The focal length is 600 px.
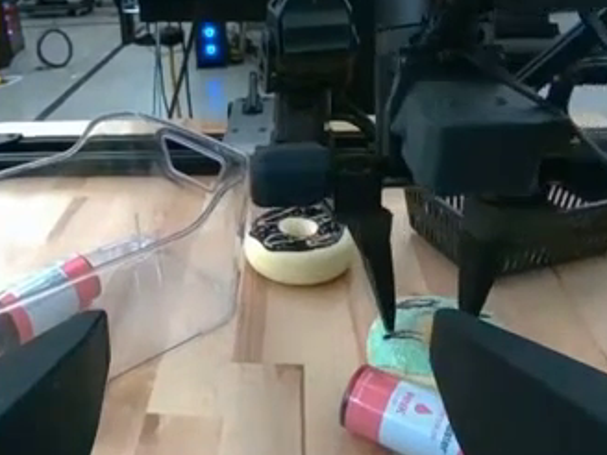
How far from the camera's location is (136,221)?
52.2 centimetres

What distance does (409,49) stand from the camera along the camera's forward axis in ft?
0.948

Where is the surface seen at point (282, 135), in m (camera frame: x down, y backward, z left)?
(-0.091, -0.597, 0.023)

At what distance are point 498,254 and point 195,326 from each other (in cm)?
18.9

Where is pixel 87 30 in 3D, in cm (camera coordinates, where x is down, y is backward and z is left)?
(-177.0, -514.6, 193.2)

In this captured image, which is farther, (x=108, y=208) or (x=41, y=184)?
(x=41, y=184)

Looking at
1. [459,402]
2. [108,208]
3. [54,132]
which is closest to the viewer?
[459,402]

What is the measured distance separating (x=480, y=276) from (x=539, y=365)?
25.3 cm

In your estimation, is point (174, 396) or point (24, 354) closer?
point (24, 354)

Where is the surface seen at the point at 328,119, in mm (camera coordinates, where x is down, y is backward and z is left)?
(-108, -610, -23)

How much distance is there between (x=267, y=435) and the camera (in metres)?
0.317

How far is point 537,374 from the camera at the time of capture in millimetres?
83

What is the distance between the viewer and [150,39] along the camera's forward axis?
102.4cm

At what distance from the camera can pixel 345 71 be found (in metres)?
0.563

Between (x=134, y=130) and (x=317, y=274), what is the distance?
33.3 cm

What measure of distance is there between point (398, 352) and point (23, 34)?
5197mm

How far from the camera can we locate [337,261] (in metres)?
0.437

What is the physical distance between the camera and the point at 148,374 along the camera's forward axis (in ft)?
1.156

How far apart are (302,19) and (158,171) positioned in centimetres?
21.1

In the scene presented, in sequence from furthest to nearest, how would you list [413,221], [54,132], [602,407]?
1. [54,132]
2. [413,221]
3. [602,407]

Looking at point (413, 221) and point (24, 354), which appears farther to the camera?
point (413, 221)

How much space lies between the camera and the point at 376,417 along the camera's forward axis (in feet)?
0.976

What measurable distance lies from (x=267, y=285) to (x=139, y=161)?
258mm
